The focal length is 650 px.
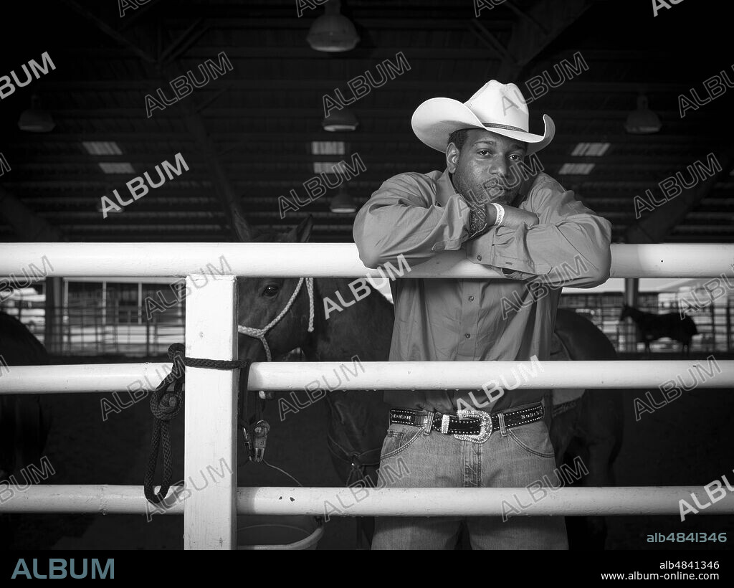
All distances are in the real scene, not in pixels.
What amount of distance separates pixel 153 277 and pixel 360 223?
0.54 metres

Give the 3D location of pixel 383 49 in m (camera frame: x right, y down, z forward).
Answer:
(0.25, -3.56, 9.52)

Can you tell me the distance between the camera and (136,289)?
22.7m

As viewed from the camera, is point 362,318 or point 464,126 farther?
point 362,318

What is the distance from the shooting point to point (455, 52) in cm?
959

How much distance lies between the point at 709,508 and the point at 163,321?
19.2 meters

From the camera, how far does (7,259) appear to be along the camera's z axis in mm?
1578

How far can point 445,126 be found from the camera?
85.2 inches

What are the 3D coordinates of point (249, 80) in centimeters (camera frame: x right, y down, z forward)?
(-186, -337, 1033)

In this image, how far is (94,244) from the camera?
159 centimetres

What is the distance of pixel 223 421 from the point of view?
1.53 metres

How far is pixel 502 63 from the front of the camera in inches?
373

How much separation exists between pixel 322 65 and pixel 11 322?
680cm

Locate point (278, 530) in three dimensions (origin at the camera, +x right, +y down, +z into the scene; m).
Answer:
(-0.36, 0.95, 2.64)

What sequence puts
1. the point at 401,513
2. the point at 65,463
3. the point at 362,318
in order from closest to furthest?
the point at 401,513 → the point at 362,318 → the point at 65,463

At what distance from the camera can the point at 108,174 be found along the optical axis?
14.8 meters

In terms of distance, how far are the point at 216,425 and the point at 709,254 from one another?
1.27m

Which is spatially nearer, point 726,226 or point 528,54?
point 528,54

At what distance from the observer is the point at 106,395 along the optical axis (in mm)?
6410

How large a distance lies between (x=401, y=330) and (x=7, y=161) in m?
14.5

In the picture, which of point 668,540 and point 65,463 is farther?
point 65,463

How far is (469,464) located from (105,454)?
544 cm

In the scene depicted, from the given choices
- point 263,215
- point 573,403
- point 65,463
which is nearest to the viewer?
point 573,403
